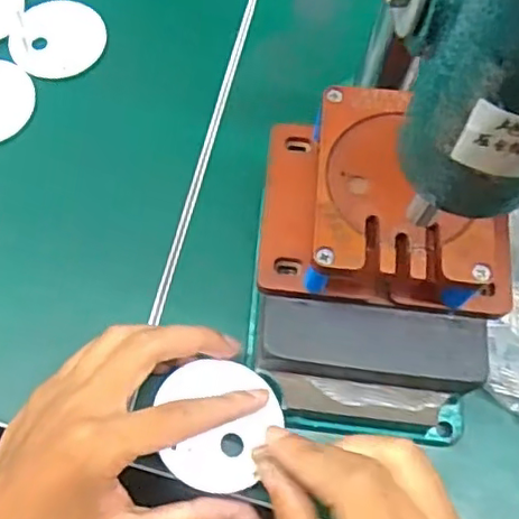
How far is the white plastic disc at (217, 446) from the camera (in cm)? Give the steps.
Edge pixels: (218, 359), (218, 495)
True span ≈ 6.5 cm
Apparent span = 495 − 359 = 136 px
Focal length ≈ 660 px
Distance from the camera = focal length × true span ÷ apparent span = 660 × 6.5 ÷ 136 = 31.5 cm
